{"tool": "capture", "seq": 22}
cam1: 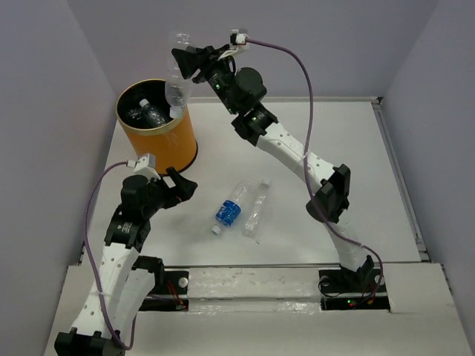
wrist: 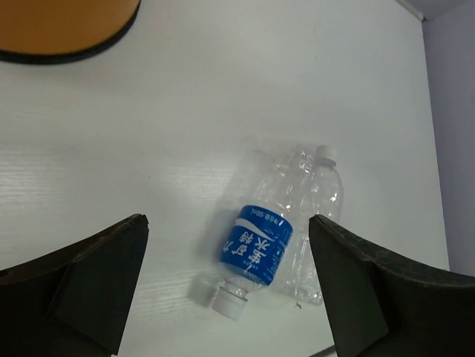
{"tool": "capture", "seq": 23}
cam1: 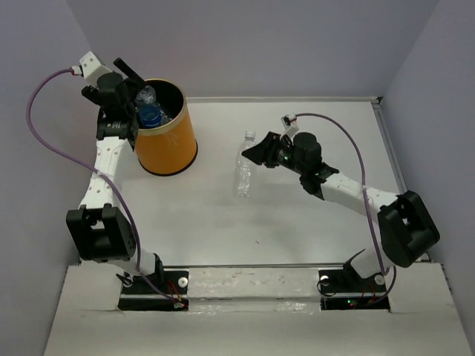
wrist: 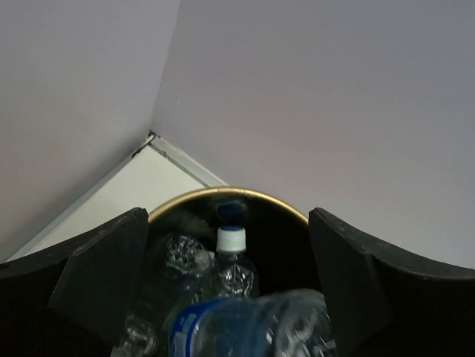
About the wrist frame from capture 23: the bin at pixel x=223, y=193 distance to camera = 268 mm
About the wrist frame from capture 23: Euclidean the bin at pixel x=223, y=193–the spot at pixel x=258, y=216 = 53 mm
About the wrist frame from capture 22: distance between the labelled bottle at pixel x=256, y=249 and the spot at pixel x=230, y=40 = 270 mm
